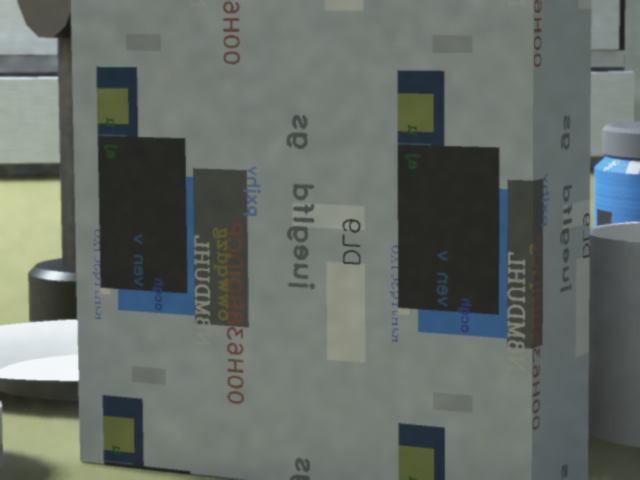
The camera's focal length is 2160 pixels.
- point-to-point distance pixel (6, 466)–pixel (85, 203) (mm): 110
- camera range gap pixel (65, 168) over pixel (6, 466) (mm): 336
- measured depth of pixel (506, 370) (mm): 771
